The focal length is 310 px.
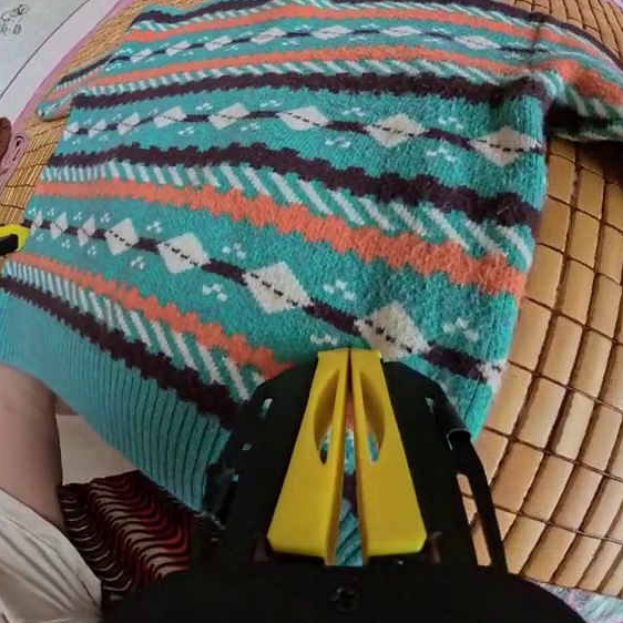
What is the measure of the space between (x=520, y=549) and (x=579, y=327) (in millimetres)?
147

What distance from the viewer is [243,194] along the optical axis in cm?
21.0

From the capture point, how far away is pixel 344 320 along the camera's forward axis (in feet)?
0.551

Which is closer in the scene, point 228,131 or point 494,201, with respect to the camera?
point 494,201

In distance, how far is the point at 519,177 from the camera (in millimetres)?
147

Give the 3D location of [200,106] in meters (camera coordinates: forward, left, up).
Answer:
(0.258, 0.109, 0.196)

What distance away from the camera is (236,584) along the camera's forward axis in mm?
41

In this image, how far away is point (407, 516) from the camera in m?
0.056

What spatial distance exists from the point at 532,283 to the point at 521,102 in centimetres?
12.1

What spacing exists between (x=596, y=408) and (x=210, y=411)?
24.4 cm

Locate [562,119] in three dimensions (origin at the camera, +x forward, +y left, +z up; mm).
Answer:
(161, -179, 153)

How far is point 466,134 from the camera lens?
6.66 inches

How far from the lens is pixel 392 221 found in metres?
0.171

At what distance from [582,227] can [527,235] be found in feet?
0.246

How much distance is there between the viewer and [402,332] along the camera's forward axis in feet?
0.507

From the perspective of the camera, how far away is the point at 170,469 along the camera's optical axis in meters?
0.188

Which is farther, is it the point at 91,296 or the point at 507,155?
the point at 91,296

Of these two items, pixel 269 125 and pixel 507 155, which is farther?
pixel 269 125

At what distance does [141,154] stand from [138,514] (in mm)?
411

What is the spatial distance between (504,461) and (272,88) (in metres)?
0.328

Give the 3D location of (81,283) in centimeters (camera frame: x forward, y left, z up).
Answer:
(25.3, 21.7, 3.3)
